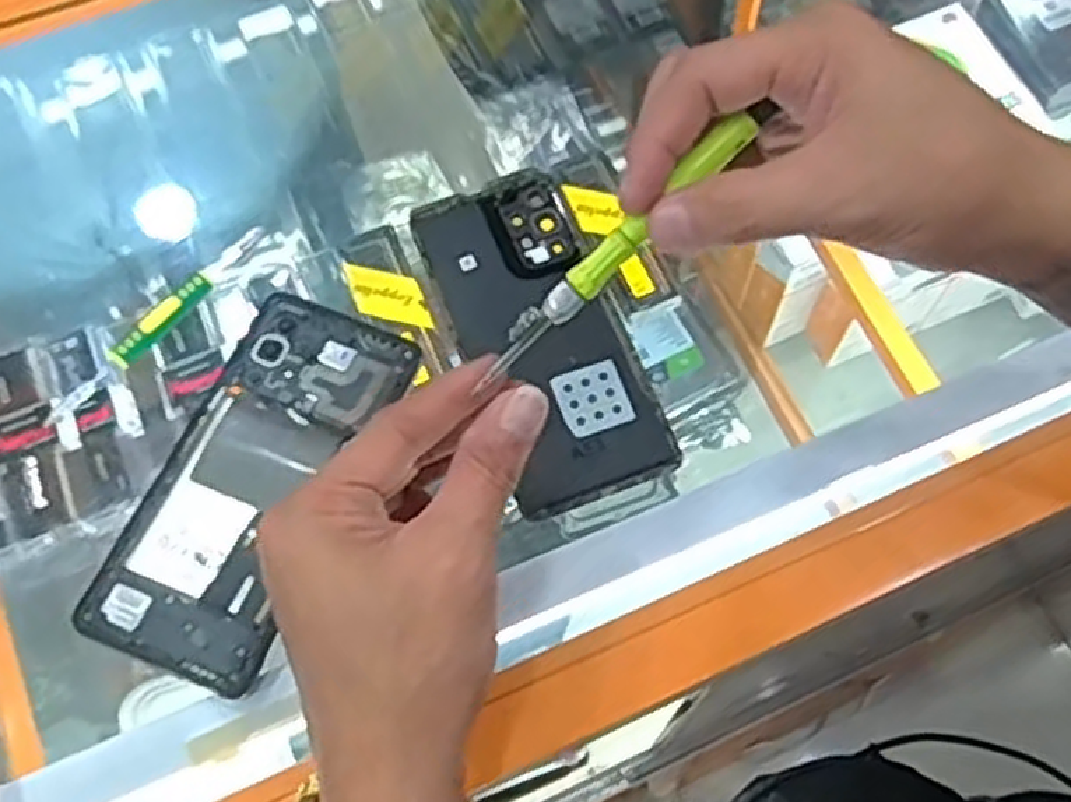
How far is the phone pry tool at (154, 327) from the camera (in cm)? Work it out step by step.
Opposite edges: (114, 365), (206, 276)
True size across the view ≈ 5.4 cm
Apparent size = √((206 − 114)² + (365 − 276)²) = 128 px
Focal length ≈ 1040 px
Distance = focal length × true size / apparent size = 1040 × 5.4 / 128 = 43.9 cm
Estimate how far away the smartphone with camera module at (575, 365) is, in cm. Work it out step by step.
Opposite edges: (482, 190), (607, 497)
True size across the view ≈ 14.3 cm
Apparent size = √((607 − 482)² + (497 − 190)²) = 331 px
Distance = focal length × true size / apparent size = 1040 × 14.3 / 331 = 44.9 cm
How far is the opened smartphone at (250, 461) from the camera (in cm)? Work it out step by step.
Opposite edges: (340, 310), (156, 667)
True size across the view ≈ 16.0 cm
Apparent size = √((340 − 156)² + (667 − 310)²) = 402 px
Distance = focal length × true size / apparent size = 1040 × 16.0 / 402 = 41.4 cm
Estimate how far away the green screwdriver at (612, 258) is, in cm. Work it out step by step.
Opposite edges: (484, 382), (767, 101)
True size across the view ≈ 12.6 cm
Apparent size = √((767 − 484)² + (382 − 101)²) = 399 px
Distance = focal length × true size / apparent size = 1040 × 12.6 / 399 = 32.8 cm
